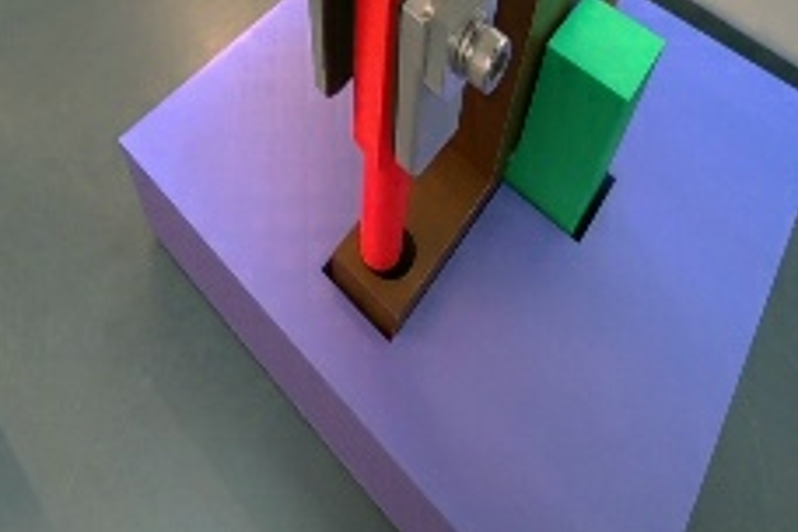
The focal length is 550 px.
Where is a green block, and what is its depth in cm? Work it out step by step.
Location: (596, 68)
Edges: (537, 95), (620, 132)
Span in the image = sqrt((620 - 537)^2 + (132 - 95)^2) = 91 px
True span ≈ 2.9 cm
Distance = focal length * true span / span in the image = 550 * 2.9 / 91 = 17.5 cm
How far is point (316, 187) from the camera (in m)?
0.22
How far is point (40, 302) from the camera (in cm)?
25.6
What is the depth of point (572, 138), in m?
0.19
